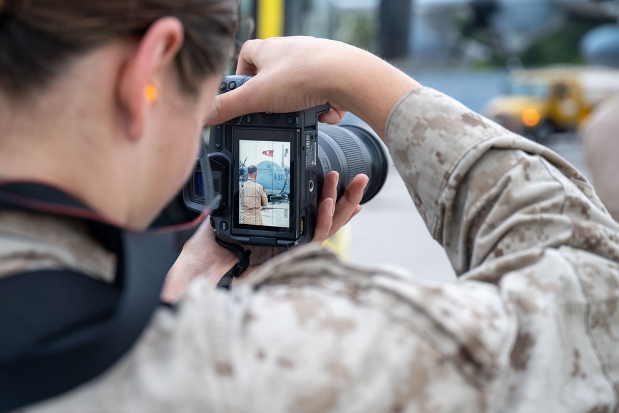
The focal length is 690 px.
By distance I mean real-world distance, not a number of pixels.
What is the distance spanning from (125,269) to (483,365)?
337mm

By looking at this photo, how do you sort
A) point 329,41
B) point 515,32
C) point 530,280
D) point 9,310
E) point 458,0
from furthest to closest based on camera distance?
1. point 458,0
2. point 515,32
3. point 329,41
4. point 530,280
5. point 9,310

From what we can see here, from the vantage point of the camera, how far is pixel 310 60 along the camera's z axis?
3.39ft

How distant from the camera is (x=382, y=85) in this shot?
100cm

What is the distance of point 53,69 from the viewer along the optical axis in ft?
1.98

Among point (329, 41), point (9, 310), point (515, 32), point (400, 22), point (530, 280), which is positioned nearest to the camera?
point (9, 310)

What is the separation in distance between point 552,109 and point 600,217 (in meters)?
15.4

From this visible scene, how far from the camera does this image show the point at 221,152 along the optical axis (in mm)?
1252

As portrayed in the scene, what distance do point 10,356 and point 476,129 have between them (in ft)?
2.13

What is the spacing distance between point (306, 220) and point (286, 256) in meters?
0.57

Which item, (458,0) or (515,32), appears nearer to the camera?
(515,32)

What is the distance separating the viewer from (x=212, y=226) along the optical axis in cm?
137

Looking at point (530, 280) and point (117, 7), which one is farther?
point (530, 280)

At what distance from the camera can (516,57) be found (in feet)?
80.9

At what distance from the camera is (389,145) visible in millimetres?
1022

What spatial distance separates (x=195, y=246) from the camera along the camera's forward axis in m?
1.46

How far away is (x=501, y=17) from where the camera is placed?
6.65 m

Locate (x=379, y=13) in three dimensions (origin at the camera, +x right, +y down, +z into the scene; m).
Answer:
(0.34, -0.93, 3.32)

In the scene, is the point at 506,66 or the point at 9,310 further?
the point at 506,66

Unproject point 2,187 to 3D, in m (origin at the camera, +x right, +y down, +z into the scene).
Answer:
(-0.26, -0.02, 0.59)

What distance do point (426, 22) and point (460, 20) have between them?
9.66 meters

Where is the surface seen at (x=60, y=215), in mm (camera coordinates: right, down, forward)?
(-223, 8, 617)

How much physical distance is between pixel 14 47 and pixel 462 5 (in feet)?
34.7
